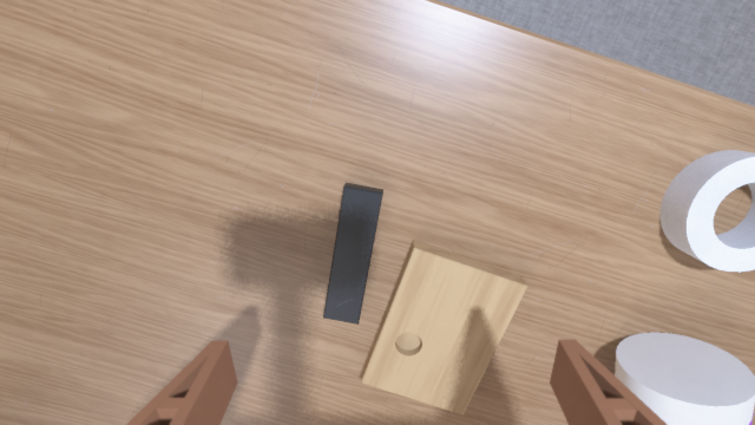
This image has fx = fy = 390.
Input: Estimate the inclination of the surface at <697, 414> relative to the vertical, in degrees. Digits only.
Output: 70
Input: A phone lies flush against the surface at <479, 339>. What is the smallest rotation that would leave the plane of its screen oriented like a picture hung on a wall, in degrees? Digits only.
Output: 90
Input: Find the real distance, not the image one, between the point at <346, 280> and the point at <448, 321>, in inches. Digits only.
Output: 2.3
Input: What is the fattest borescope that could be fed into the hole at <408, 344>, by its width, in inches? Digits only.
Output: 0.6
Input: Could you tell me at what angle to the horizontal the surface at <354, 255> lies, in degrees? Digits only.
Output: 0
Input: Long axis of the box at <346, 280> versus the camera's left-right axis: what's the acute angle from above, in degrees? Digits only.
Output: 80
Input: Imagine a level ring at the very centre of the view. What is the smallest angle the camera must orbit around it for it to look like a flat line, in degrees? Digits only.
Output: 73
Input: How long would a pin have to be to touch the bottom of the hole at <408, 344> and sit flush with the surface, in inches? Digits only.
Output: 0.2
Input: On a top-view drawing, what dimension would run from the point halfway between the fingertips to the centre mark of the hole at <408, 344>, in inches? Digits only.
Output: 2.0
